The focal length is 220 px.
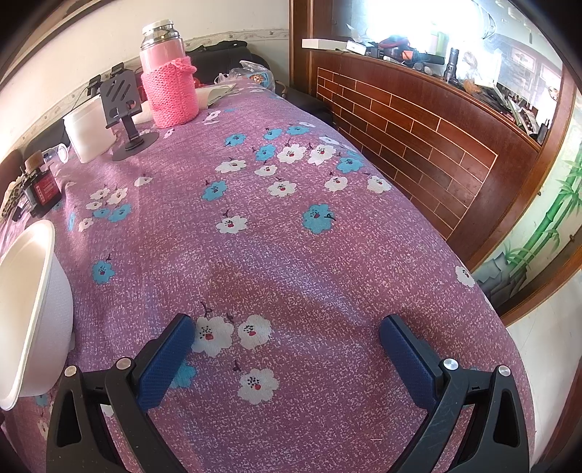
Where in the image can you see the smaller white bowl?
(33, 309)

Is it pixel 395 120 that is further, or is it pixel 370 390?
pixel 395 120

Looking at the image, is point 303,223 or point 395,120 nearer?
point 303,223

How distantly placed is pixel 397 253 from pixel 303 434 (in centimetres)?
11.4

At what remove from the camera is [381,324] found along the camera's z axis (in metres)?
0.10

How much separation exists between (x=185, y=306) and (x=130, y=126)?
1.039 ft

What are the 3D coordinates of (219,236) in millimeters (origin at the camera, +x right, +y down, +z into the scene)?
(-46, -10, 148)

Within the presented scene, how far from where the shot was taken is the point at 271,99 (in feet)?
0.98

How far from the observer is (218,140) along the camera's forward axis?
22.5 centimetres

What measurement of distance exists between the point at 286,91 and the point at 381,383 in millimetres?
1320

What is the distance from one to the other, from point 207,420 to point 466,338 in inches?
5.69

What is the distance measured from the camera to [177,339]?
0.293 feet

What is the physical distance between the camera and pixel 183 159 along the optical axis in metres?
0.21

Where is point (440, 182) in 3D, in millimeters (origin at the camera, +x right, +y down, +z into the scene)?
(501, -225, 578)

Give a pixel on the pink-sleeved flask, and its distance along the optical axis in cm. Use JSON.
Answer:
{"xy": [169, 80], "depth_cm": 21.3}

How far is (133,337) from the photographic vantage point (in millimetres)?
103

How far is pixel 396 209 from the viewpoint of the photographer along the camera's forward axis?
142mm

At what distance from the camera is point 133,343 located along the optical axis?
101 millimetres

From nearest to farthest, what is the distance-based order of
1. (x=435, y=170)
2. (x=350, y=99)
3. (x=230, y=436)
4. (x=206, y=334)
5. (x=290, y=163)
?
(x=230, y=436)
(x=206, y=334)
(x=290, y=163)
(x=435, y=170)
(x=350, y=99)
